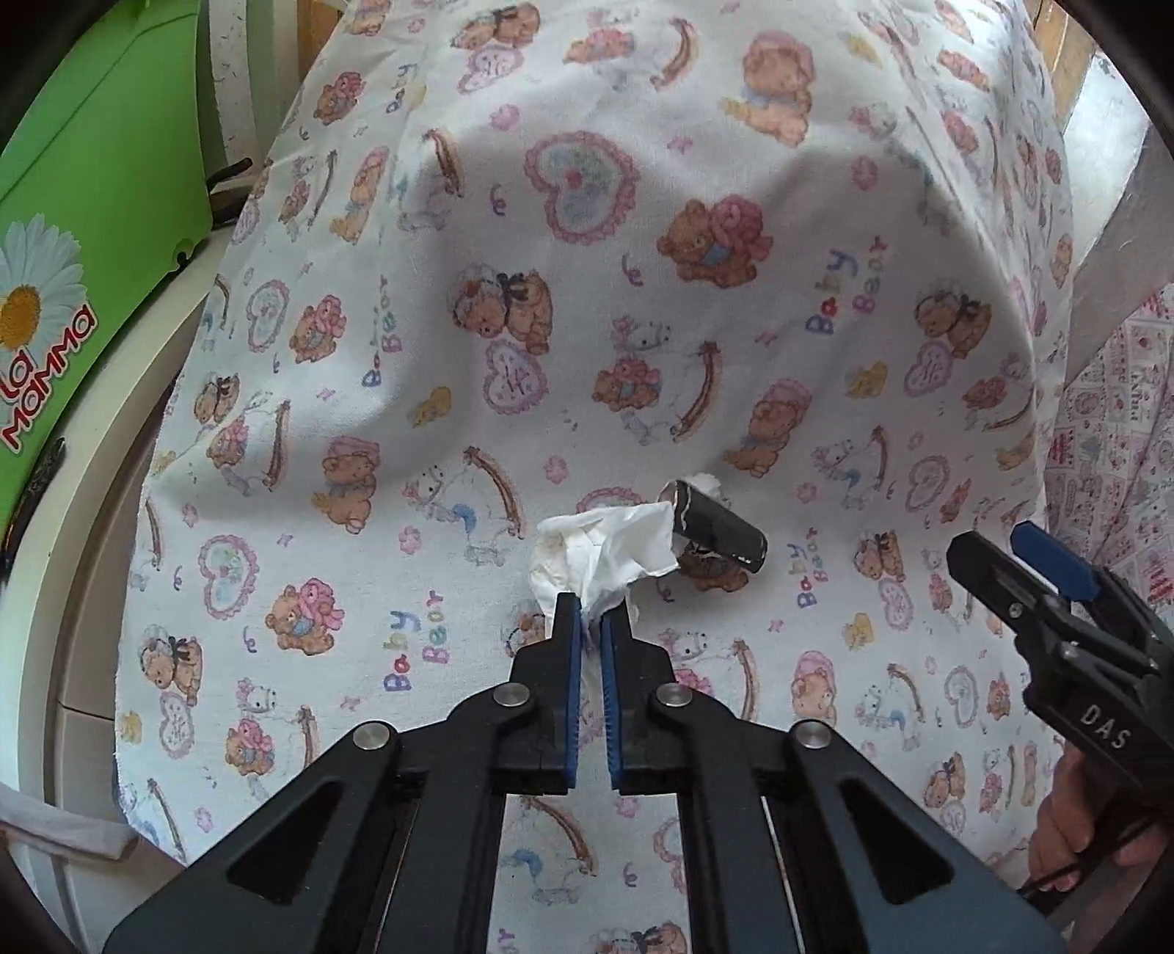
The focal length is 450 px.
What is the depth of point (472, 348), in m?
0.148
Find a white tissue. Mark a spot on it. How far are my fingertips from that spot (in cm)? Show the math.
Where the fingertips would meet: pixel (583, 607), depth ≈ 13.1 cm
White tissue: pixel (588, 555), depth ≈ 12.5 cm
Ahead = object depth - fingertip depth = 12.5 - 13.1 = -0.6 cm
Right of the fingertips ≈ 0.2 cm
Down from the fingertips ≈ -1.7 cm
Straight-line distance = sqrt(ahead^2 + right^2 + down^2) = sqrt((-0.6)^2 + 0.2^2 + (-1.7)^2) = 1.8 cm
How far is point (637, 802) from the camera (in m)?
0.128
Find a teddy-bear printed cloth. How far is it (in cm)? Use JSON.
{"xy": [540, 260], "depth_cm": 12.6}
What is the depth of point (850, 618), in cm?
17.3
